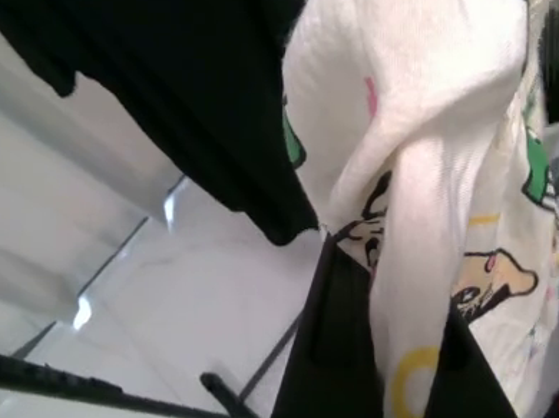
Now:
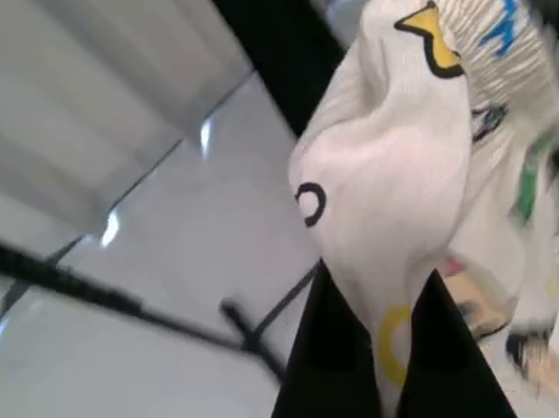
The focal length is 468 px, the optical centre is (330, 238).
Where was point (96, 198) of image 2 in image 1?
[64, 282]
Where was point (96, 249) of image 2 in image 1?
[69, 334]
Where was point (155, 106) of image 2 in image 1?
[118, 188]
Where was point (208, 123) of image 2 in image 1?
[171, 198]
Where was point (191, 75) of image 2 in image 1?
[151, 154]
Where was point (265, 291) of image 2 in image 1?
[244, 357]
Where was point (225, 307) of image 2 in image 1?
[205, 381]
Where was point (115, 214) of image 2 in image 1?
[86, 296]
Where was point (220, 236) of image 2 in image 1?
[194, 308]
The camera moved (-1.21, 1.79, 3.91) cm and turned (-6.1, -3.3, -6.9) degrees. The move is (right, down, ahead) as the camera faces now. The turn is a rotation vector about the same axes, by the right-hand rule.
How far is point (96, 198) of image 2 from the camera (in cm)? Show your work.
Same point in image 1: (64, 282)
Lens distortion: small
With the camera's turn undone = (64, 282) rotated by (6.1, 3.3, 6.9) degrees = (98, 202)
Shift in y = 202 - 198 = 4 px, too small to triangulate
Depth: about 149.6 cm
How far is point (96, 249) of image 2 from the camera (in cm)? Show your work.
Same point in image 1: (69, 334)
Lens distortion: small
With the camera's turn undone = (69, 334) rotated by (6.1, 3.3, 6.9) degrees = (100, 252)
Shift in x = 100 - 96 = 4 px, too small to triangulate
Depth: about 150.3 cm
